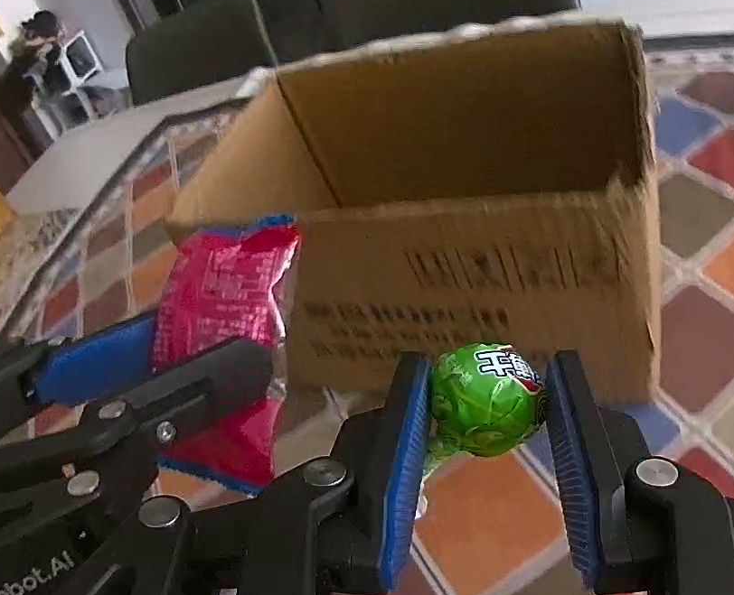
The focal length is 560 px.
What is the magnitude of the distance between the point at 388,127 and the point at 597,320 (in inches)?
7.80

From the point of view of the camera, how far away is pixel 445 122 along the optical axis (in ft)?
1.077

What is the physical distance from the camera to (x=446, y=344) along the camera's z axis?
0.261m

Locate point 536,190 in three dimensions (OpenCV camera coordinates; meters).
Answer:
(0.109, -0.069, 0.345)

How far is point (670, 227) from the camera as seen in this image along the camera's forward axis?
0.328 metres

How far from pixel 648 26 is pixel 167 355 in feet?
1.933

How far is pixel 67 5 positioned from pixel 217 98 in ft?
5.391

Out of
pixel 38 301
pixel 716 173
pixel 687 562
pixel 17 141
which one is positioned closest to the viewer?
pixel 687 562

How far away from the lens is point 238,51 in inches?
36.56

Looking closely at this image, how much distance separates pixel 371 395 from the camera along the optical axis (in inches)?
13.56

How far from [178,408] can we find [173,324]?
0.043 meters

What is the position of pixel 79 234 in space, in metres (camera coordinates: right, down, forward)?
(-0.403, -0.071, 0.696)

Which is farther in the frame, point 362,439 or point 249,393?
point 249,393

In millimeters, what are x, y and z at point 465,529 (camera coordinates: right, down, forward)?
(45, 120, 266)

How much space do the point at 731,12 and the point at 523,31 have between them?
1.367 ft

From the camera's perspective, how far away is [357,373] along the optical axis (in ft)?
1.044

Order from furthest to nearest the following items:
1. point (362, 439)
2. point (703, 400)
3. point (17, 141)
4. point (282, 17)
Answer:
point (17, 141) → point (282, 17) → point (703, 400) → point (362, 439)

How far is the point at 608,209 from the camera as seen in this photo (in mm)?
165

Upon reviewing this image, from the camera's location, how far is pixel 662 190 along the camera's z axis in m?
0.350

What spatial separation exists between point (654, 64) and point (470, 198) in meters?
0.269

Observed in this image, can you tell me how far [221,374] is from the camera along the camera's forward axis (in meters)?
0.140

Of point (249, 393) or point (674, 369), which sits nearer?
point (249, 393)

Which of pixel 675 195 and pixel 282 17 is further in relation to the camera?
pixel 282 17
